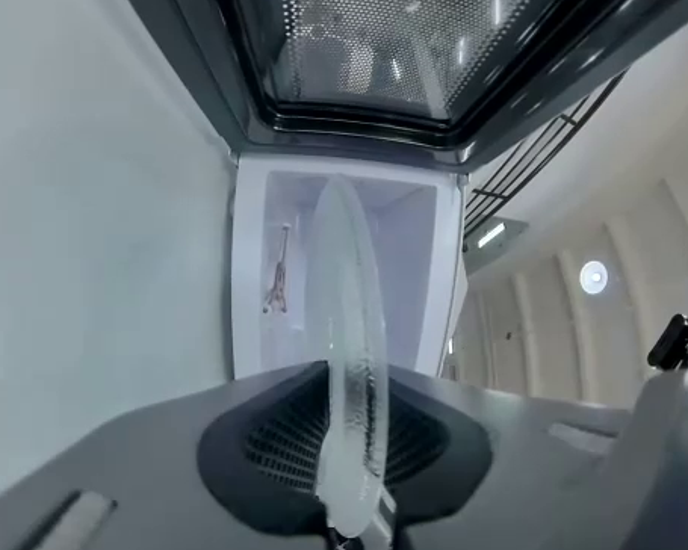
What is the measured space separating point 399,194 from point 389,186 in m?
0.026

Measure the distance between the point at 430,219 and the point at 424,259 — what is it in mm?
44

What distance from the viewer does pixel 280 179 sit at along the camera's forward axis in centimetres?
22.2

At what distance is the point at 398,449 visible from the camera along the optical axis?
76 millimetres

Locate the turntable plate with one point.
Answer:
[351,357]

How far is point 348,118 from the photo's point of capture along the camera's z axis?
0.505 feet

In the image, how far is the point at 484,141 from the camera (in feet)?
0.461

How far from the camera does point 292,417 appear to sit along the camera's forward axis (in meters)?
0.080

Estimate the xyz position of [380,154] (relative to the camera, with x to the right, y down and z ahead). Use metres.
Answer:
(0.032, -0.105, 0.183)

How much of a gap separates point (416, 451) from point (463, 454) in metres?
0.025

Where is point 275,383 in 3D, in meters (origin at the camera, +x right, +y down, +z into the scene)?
(-0.028, 0.045, 0.088)

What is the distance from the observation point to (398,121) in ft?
0.510

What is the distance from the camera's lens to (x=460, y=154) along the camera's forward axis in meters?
0.164

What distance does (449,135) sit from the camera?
158mm
